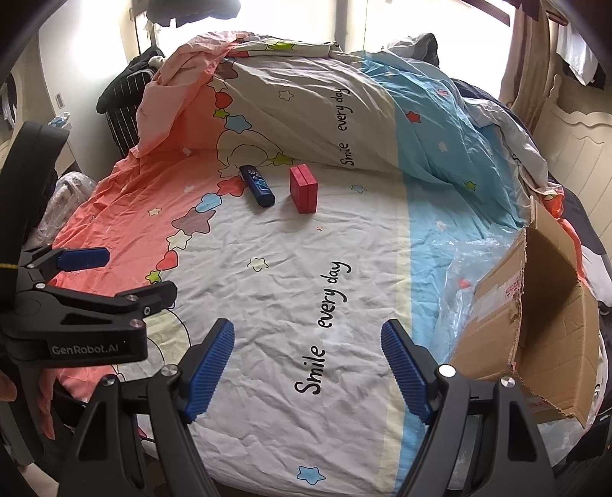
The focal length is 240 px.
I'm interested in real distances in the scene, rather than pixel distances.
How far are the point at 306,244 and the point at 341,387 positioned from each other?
0.781 feet

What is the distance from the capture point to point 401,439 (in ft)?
0.74

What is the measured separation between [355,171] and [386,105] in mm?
186

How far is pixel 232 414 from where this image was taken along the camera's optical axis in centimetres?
24.8

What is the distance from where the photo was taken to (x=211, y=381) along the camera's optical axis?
3.36 inches

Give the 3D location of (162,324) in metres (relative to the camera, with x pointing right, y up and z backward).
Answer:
(-0.227, -0.099, -0.312)

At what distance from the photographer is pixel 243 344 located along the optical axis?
0.999ft

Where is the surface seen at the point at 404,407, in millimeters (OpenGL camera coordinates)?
(131, -196, -252)

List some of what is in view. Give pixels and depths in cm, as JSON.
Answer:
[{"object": "box", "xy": [303, 188], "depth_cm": 40.2}, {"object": "bottle", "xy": [257, 185], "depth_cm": 45.2}]

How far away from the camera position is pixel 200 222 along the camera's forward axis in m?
0.44

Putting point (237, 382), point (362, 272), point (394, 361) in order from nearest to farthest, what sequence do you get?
point (394, 361) < point (237, 382) < point (362, 272)

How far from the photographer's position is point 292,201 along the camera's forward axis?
470 millimetres

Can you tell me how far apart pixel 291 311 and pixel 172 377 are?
26.6 centimetres

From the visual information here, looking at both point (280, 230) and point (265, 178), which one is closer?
point (280, 230)

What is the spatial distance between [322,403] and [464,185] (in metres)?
0.58

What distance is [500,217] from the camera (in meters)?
0.44

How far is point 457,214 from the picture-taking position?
0.47 m

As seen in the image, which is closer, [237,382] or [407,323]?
[237,382]
